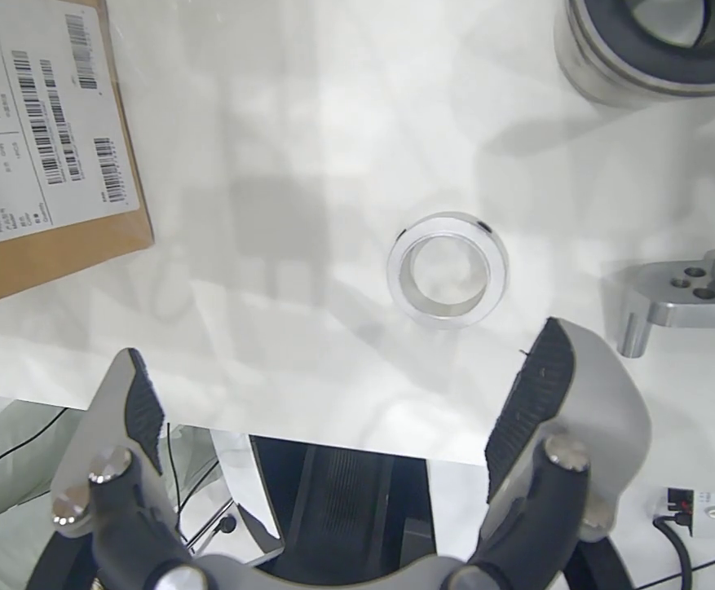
In the actual world, point <46, 530> is how far from point <457, 408>?
1) 18.2 inches 2) 10.9 inches 3) 50.5 inches 4) 30.3 inches
=> 4)
From this vantage point, how far off is point <37, 463>?
1) 25.7 inches 2) 52.8 inches
=> 1)
Check whether the distance from the camera to point <124, 134> is below 6 inches.
1) No 2) Yes
=> 1)
what is distance of point <50, 257> to the camera
1) 7.2 inches 2) 3.6 inches 3) 5.1 inches 4) 2.6 inches
=> 1)
What's farther from the viewpoint: point <125, 420> or point <46, 530>?
1) point <46, 530> 2) point <125, 420>
=> 1)
What's the distance from my viewpoint to point <109, 435>?
1) 3.3 inches 2) 2.1 inches
=> 1)
Please report the distance between the lens and point <457, 408>.
1) 4.8 inches 2) 7.8 inches
=> 2)
